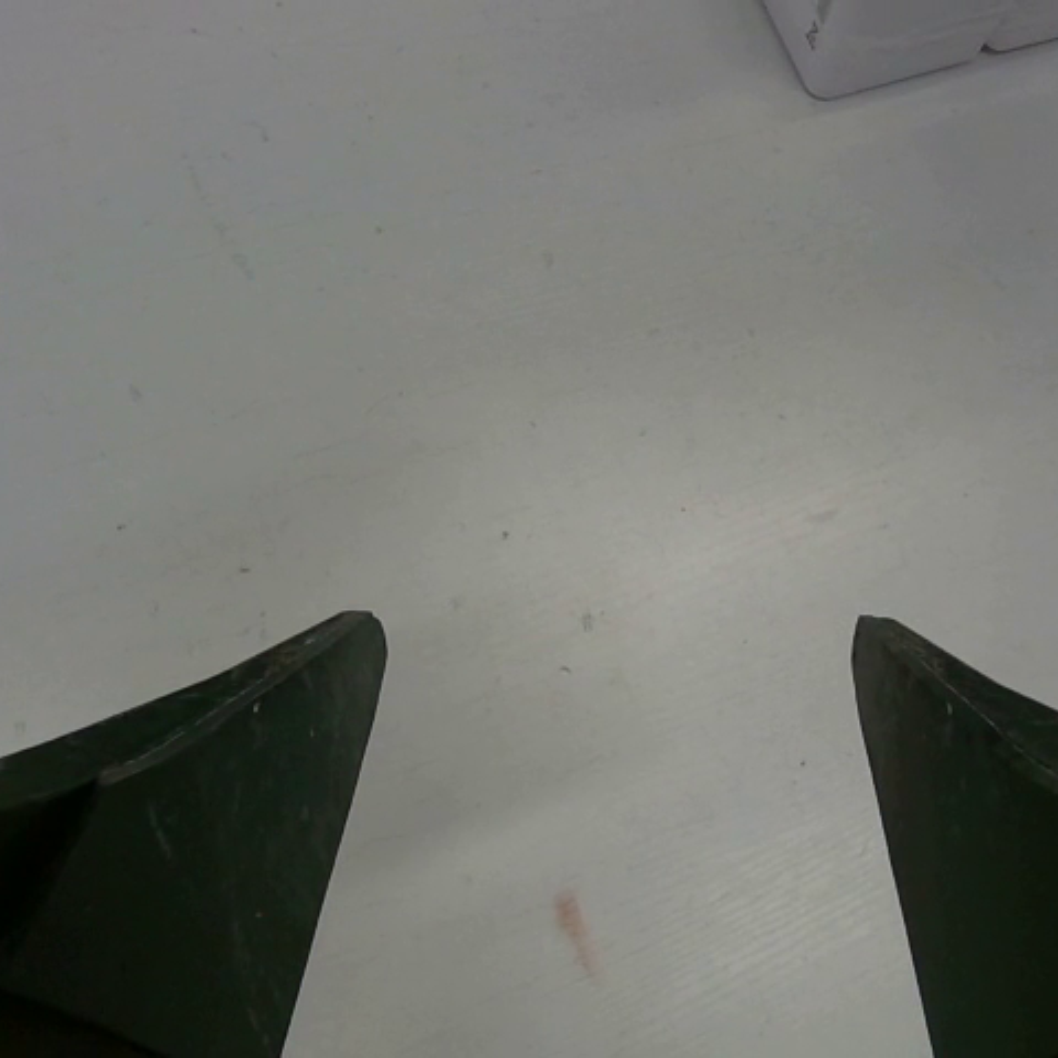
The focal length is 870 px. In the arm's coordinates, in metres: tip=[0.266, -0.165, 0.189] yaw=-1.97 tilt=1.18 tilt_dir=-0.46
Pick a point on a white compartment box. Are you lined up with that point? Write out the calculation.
White compartment box: pixel (849, 45)
Going straight down, the gripper lands at: (565, 718)
Error right in the image ≈ 0.106 m
Error up in the image ≈ 0.273 m
Image right, in the arm's axes = (cos(yaw), sin(yaw)) = (cos(-1.97), sin(-1.97)) = (-0.389, -0.921)
Image up, in the arm's axes = (-sin(yaw), cos(yaw)) = (0.921, -0.389)
Move = error right × image right + error up × image up = 0.106 × (-0.389, -0.921) + 0.273 × (0.921, -0.389) = (0.210, -0.204) m
Goal = tip + move = (0.266, -0.165) + (0.210, -0.204) = (0.476, -0.369) m
Distance to move = √(0.210² + (-0.204)²) = 0.293 m
Lined up (within 0.02 m)? 0.293 ≥ 0.02, so no
